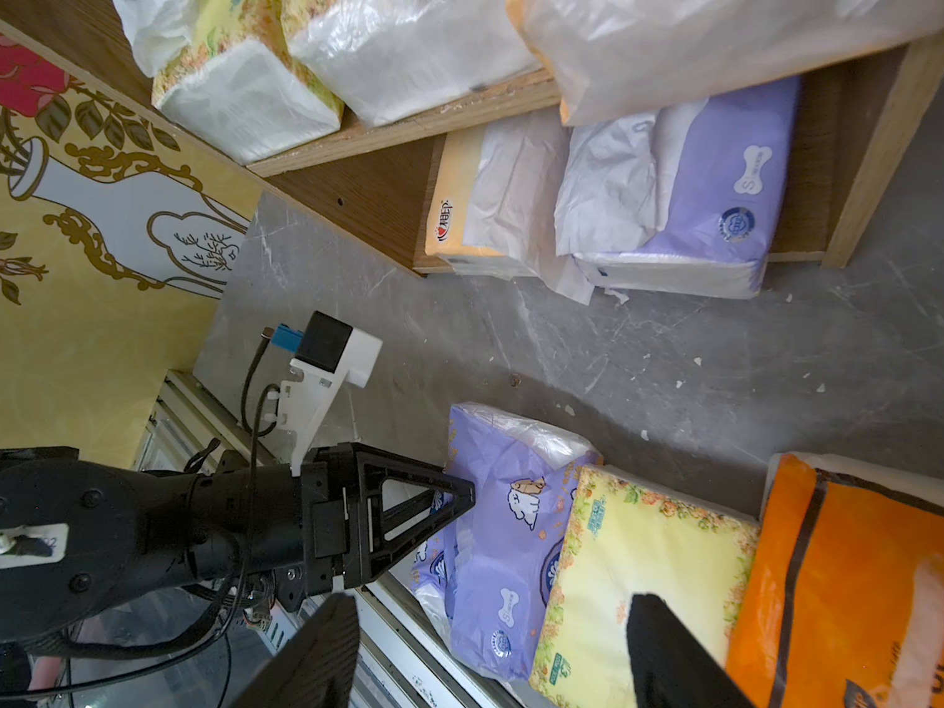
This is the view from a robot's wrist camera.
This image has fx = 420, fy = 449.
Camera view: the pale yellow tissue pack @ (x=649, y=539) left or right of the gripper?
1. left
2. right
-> 2.
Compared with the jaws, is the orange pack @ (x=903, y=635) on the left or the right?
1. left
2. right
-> 2.
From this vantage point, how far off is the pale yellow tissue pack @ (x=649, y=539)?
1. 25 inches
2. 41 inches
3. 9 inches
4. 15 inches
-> 3.
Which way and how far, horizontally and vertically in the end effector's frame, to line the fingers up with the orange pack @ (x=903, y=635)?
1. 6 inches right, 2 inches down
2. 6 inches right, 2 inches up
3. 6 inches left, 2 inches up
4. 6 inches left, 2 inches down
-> 1.
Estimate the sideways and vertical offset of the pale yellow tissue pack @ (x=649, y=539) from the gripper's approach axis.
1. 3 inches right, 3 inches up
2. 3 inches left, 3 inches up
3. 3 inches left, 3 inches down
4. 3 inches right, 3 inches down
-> 4.
